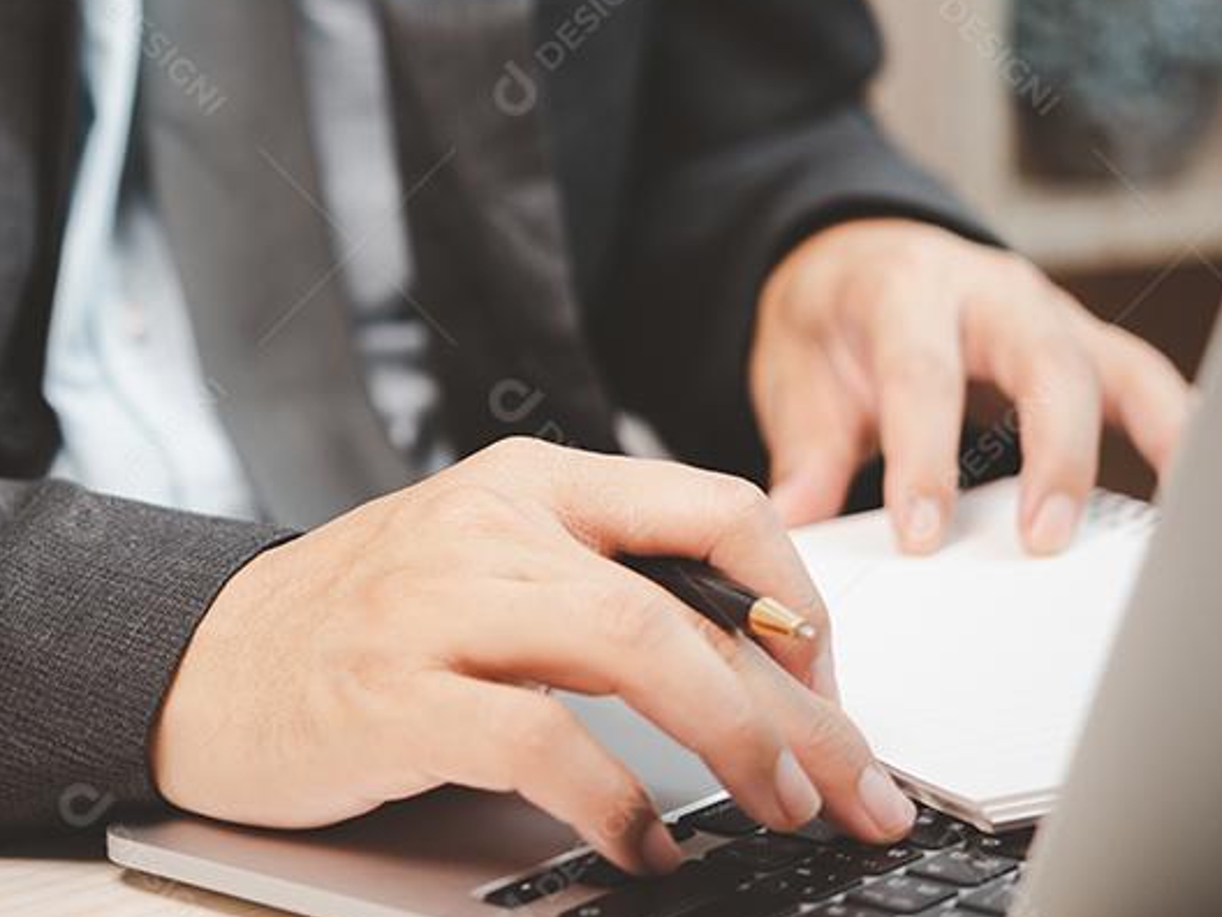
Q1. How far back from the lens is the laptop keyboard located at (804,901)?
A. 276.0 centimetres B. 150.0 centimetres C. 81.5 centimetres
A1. C.

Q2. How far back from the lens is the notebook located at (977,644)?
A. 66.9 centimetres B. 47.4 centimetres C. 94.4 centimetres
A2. C.

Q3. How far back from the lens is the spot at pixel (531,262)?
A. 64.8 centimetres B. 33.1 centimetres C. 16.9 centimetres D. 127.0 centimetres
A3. D.

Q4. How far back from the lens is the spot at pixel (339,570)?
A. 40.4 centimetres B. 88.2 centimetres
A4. B.

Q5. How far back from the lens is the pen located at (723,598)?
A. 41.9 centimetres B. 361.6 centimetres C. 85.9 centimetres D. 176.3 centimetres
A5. C.

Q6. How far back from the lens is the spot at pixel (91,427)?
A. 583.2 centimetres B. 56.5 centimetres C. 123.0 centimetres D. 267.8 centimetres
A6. C.

